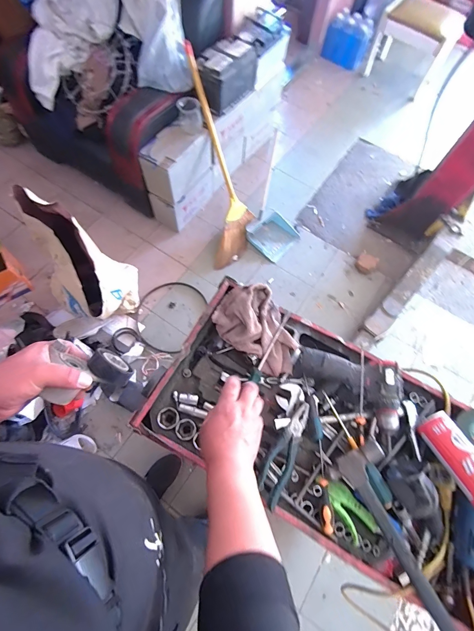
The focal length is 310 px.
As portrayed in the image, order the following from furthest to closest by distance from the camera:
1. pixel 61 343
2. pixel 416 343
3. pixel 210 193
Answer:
pixel 210 193
pixel 416 343
pixel 61 343

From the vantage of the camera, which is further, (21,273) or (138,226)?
(138,226)

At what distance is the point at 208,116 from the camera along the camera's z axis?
1.36 metres

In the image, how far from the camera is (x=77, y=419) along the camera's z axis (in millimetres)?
1341

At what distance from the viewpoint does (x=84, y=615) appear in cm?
20.6

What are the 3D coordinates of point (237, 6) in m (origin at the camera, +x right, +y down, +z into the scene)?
(0.004, -1.411, 1.433)

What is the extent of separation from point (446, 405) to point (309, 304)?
97.9 cm

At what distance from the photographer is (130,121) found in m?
1.32

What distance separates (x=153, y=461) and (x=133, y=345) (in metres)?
0.51

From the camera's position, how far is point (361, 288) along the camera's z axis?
1.68 metres

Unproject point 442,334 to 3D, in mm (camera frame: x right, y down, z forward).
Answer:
(1037, 98, 1583)

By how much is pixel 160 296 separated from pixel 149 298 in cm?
5.5

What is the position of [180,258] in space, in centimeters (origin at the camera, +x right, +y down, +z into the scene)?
(-30.6, -30.8, 170.5)

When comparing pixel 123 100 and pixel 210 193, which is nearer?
pixel 123 100

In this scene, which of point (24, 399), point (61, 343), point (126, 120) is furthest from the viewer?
point (126, 120)

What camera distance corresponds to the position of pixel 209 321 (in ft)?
2.30

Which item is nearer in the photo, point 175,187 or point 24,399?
point 24,399

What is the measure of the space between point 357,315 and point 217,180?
1.06m

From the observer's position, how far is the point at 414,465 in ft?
1.89

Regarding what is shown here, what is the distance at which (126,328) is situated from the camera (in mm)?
1498

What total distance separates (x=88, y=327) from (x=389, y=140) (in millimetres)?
2177

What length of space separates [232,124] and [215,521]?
1.66 metres

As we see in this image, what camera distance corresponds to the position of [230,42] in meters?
1.40
